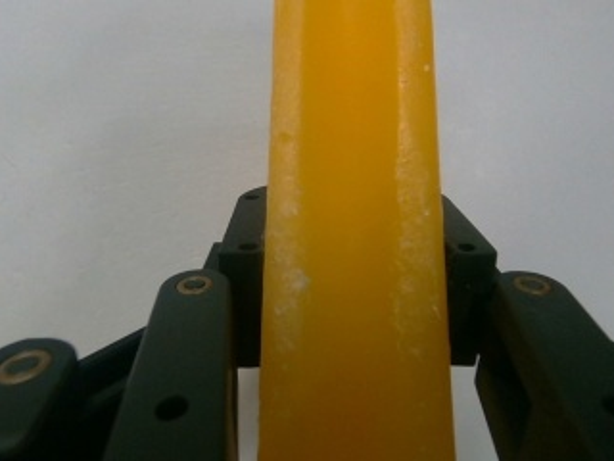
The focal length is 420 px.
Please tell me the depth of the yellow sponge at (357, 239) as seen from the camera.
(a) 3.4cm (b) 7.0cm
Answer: b
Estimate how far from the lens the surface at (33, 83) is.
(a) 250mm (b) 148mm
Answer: b
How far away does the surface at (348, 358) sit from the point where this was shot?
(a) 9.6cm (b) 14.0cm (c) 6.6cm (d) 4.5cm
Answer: c
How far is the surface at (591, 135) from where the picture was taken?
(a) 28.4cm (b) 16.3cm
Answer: b
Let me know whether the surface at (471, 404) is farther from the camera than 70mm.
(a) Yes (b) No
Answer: a
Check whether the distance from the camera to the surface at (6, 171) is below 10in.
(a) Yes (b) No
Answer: a
